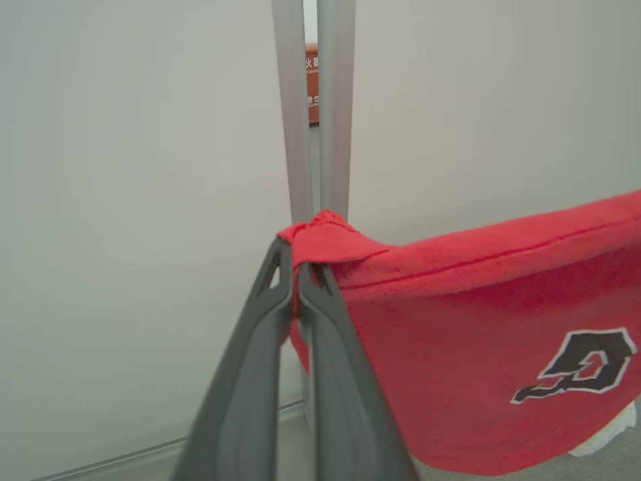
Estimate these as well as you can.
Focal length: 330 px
sensor-to-grey upright post seen at <336, 135> distance (cm)	39.4
depth of pixel <450, 126> (cm)	43.2
camera range to pixel <226, 94> (cm)	32.9
